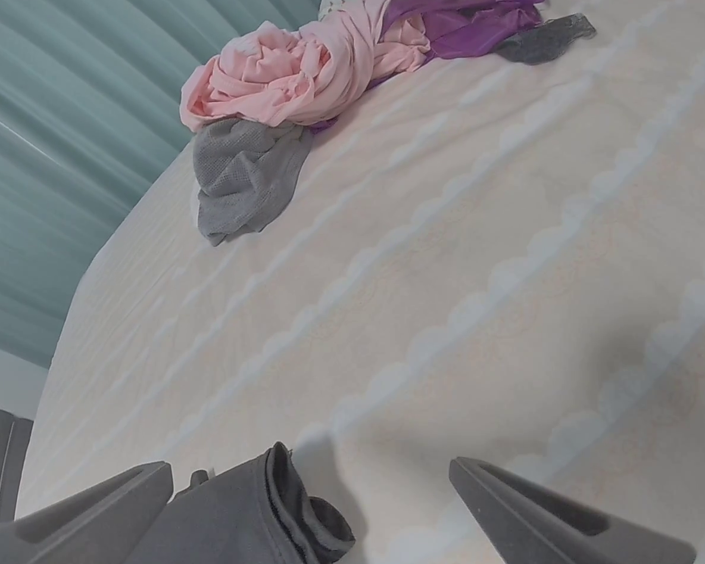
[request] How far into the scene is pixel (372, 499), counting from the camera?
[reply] Approximately 12.9 cm.
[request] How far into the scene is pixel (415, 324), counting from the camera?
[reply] Approximately 17.0 cm.
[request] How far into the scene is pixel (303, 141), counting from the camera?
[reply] Approximately 36.4 cm.
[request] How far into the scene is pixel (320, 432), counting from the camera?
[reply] Approximately 16.3 cm.
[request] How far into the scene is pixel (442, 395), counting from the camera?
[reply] Approximately 14.2 cm.
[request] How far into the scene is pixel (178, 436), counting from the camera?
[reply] Approximately 22.1 cm.
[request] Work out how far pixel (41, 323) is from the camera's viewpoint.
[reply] Roughly 143.5 cm.
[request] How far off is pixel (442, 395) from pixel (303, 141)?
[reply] It comes to 33.4 cm.
